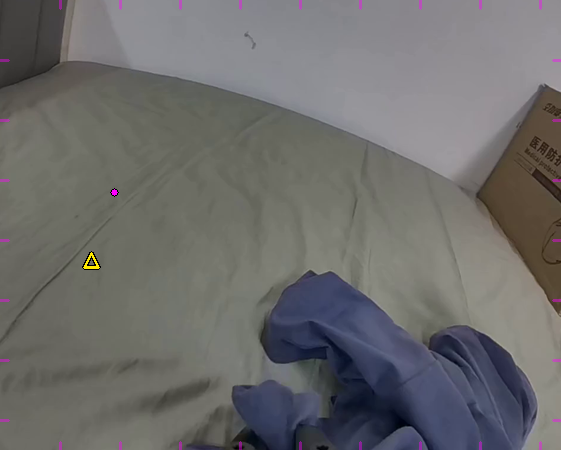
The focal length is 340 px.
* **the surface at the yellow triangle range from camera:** 0.294 m
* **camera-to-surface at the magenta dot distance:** 0.392 m
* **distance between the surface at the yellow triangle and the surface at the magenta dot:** 0.126 m
